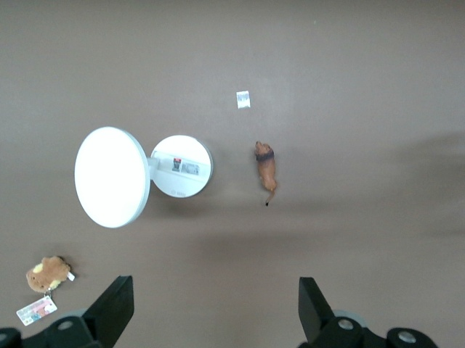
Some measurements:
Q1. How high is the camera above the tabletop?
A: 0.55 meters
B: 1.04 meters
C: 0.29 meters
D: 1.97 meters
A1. A

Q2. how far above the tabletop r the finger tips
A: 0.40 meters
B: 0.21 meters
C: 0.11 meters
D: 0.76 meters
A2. A

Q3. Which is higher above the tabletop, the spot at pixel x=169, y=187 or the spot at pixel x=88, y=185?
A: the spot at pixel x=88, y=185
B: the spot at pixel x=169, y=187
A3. A

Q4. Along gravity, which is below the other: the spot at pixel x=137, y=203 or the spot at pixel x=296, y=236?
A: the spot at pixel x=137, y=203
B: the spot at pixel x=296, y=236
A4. B

